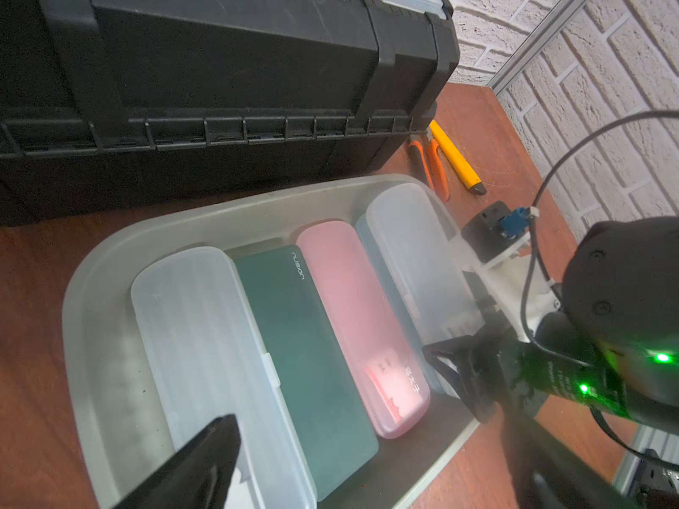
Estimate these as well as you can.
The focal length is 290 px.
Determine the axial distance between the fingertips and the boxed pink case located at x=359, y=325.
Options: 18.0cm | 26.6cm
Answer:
18.0cm
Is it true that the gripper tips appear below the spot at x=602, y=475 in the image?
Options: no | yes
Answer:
no
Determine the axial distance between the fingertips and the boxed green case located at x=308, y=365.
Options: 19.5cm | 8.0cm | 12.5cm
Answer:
12.5cm
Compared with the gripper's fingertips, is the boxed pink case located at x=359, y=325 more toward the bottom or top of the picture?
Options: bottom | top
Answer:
top
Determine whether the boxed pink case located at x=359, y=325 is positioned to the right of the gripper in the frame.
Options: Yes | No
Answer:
No
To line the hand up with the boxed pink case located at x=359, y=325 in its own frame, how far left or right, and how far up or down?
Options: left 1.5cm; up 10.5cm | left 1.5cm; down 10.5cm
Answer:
left 1.5cm; down 10.5cm
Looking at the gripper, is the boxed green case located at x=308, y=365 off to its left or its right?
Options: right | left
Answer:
left
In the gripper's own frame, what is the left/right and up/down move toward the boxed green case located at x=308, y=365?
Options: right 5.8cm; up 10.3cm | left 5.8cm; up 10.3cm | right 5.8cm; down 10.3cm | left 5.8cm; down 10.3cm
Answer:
left 5.8cm; down 10.3cm
